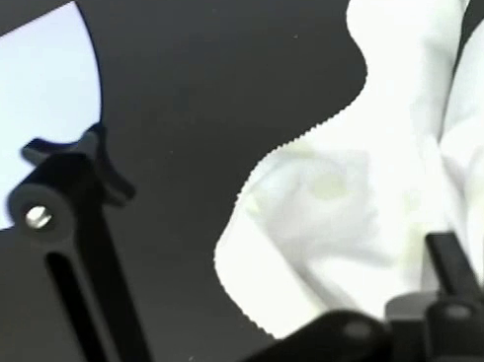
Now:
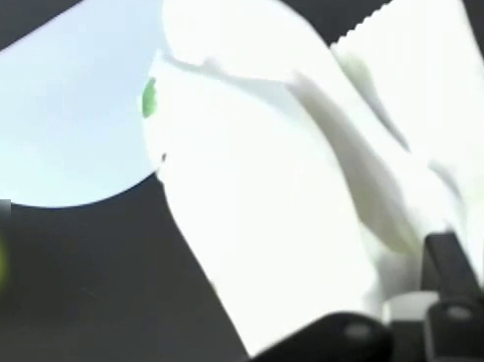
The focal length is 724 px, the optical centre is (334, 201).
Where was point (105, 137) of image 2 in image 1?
[3, 172]
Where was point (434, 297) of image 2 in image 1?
moved
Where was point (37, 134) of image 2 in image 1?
out of view
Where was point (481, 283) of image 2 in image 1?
on the gripper
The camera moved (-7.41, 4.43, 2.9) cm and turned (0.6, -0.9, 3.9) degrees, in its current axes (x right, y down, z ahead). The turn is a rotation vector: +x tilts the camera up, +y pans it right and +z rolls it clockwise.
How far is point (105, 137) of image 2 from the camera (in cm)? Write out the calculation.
In image 1: (3, 172)
Lens distortion: small
Without the rotation = (3, 172) rotated by (-0.6, 0.9, -3.9) degrees = (16, 202)
Disparity in x = 16 − 105 = -89 px
Pixels from centre = 16 − 334 = -318 px
Depth = (focal length × move right − pixels from centre × move ahead) / disparity = (724 × (-7.41) − (-318) × 2.9) / (-89) = (-5364.84 − (-922.2)) / (-89) = -4442.64 / (-89) = 49.9 cm
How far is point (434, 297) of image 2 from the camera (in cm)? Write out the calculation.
In image 1: it moved, so can't triangulate
Estimated depth ≈ 14.6 cm
